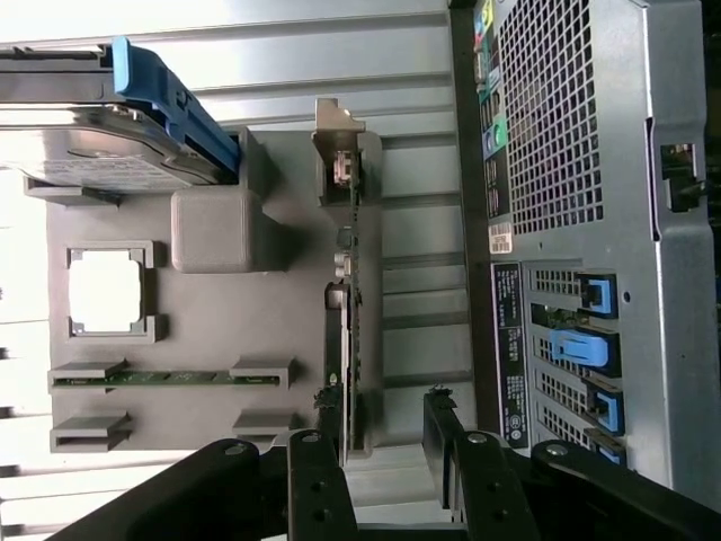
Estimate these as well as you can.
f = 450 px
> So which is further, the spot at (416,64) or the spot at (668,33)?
spot at (416,64)
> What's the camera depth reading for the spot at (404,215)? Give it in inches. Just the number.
11.6
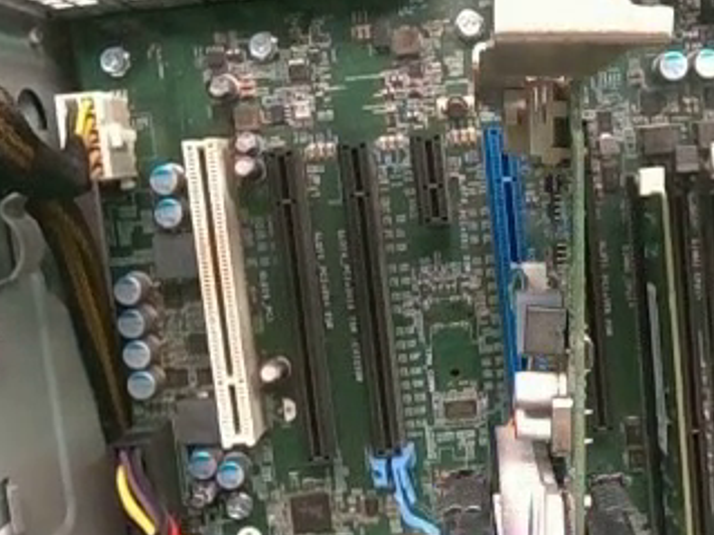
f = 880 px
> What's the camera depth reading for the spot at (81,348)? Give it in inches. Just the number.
10.1
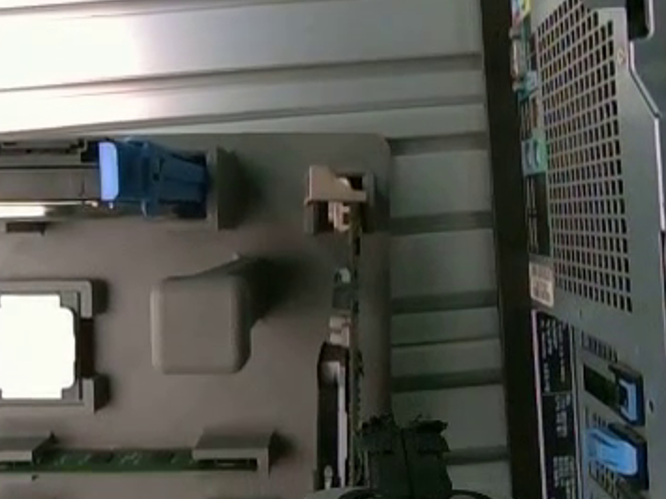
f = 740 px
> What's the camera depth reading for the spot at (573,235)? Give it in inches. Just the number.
11.1
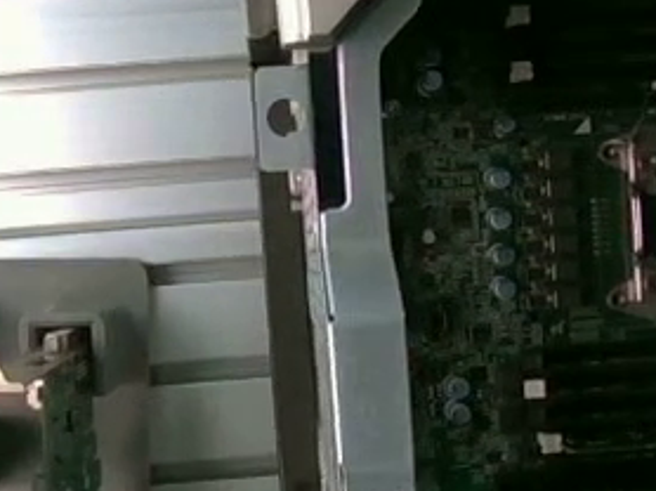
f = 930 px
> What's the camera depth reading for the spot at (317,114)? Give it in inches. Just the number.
8.6
